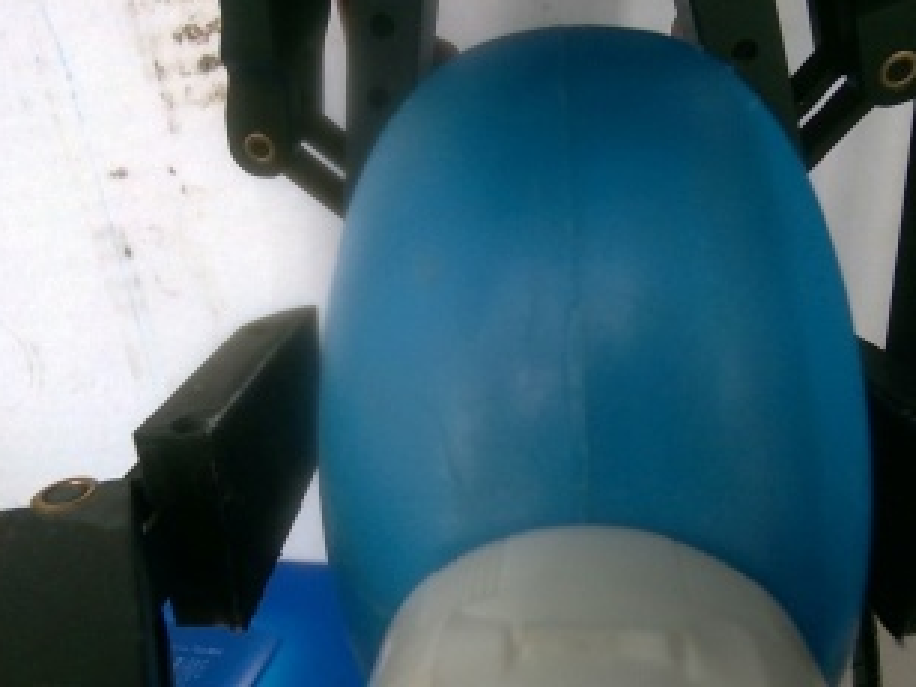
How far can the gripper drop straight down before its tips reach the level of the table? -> Roughly 13.1 centimetres.
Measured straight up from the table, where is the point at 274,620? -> Roughly 4.0 centimetres.
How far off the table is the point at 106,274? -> Roughly 0.0 centimetres.
